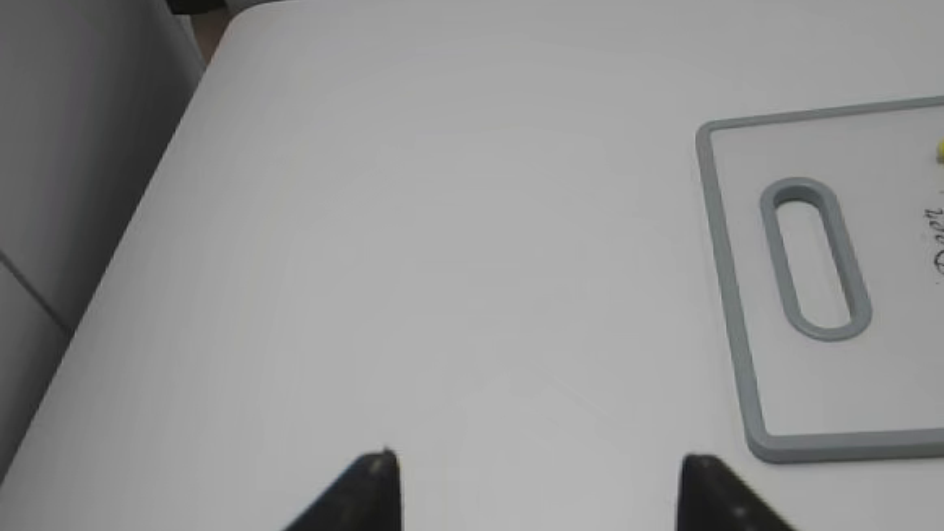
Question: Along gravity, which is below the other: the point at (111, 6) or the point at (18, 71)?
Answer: The point at (111, 6)

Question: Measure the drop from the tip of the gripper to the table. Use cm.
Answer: 21.8 centimetres

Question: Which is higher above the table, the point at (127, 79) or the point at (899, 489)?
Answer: The point at (127, 79)

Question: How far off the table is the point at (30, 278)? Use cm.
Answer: 2.6 centimetres

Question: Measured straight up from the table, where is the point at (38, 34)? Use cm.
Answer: 9.8 centimetres

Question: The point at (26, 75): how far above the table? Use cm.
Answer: 9.2 centimetres

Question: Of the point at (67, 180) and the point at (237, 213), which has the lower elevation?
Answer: The point at (237, 213)

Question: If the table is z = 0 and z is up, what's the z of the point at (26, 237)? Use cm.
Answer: 4.1 centimetres

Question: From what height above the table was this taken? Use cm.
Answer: 33.0 centimetres

